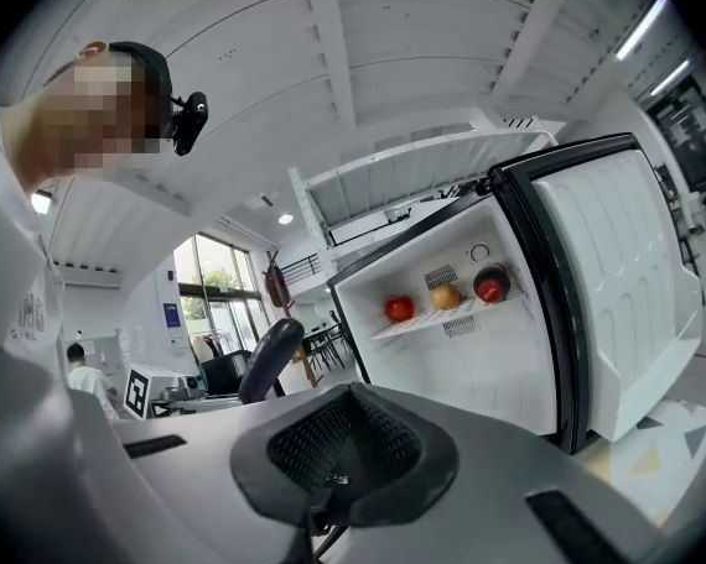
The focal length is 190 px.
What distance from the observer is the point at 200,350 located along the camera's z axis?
2659 millimetres

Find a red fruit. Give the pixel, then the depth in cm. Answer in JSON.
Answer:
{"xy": [400, 308], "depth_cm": 50.8}

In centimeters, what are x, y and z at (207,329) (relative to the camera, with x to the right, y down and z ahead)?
(-309.0, 98.4, 330.1)

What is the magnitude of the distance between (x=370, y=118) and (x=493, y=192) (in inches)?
74.62

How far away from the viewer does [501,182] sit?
0.186 metres

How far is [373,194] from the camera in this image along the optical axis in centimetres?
125.1

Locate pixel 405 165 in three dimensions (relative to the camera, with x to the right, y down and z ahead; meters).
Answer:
(0.317, -0.710, 1.016)

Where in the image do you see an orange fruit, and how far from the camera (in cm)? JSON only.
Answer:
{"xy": [446, 298], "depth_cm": 38.9}

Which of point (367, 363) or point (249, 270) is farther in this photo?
point (249, 270)

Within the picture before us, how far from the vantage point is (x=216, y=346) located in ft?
9.761

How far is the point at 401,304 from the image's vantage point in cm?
50.9

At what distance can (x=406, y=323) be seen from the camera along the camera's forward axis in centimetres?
46.1

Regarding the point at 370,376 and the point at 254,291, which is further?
the point at 254,291

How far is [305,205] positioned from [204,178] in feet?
4.940

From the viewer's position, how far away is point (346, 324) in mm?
452

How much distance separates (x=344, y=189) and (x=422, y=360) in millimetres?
1000

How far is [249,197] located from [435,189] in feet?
5.633

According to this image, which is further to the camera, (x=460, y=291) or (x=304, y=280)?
(x=304, y=280)

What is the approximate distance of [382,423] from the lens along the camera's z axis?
0.066 m
